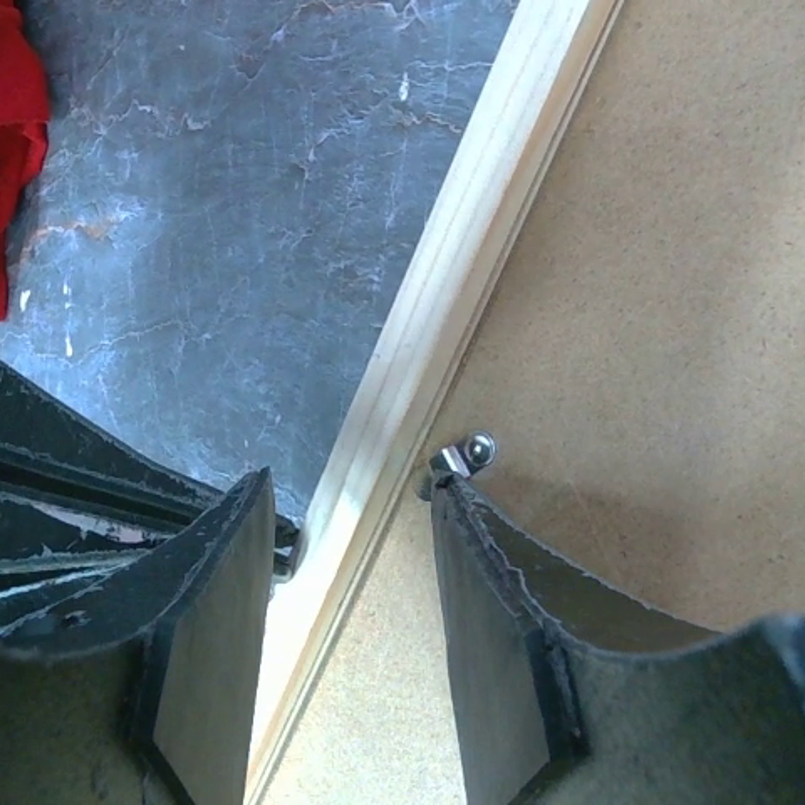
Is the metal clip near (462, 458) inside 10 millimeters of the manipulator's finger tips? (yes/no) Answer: No.
